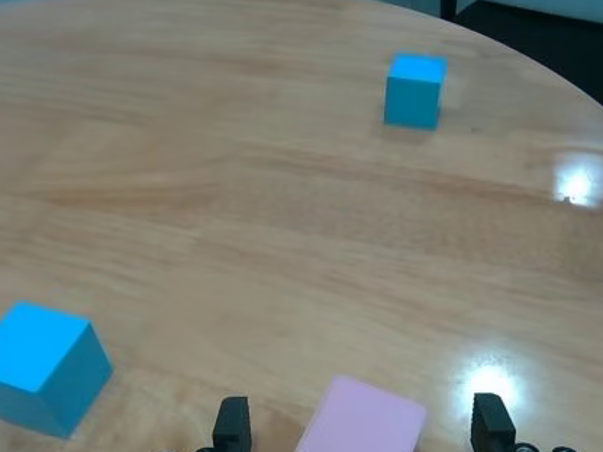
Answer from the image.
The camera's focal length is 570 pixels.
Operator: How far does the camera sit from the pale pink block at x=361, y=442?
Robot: That's 15.6 cm.
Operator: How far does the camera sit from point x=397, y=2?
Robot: That's 127.1 cm.
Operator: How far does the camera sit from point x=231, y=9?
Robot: That's 46.6 cm.
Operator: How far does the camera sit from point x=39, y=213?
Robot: That's 28.4 cm.
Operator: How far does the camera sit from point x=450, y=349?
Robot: That's 21.5 cm.
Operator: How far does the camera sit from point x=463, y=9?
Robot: That's 127.3 cm.
